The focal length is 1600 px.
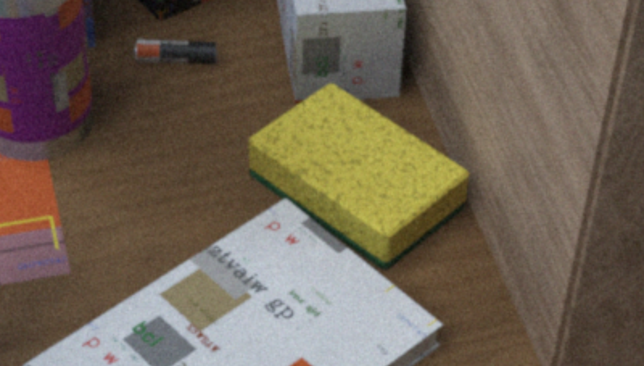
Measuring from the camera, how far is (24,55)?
893 mm

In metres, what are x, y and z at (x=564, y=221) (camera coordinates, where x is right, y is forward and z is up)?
(0.119, 0.783, -0.019)

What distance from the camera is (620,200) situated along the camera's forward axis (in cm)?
75.0

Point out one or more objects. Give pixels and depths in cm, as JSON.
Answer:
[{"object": "bottle", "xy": [23, 16], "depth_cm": 87.5}, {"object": "sponge", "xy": [358, 174], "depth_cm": 90.8}, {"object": "book", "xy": [231, 363], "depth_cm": 82.6}]

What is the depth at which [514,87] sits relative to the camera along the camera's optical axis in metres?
0.826

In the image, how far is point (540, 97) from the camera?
789 millimetres

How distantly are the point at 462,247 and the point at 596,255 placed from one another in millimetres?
148

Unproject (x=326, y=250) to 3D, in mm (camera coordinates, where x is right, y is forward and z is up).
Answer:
(2, 883, -37)

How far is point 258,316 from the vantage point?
848 millimetres

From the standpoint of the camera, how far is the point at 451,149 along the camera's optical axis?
0.957m

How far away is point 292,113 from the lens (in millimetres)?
942

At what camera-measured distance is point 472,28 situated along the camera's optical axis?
0.879 meters
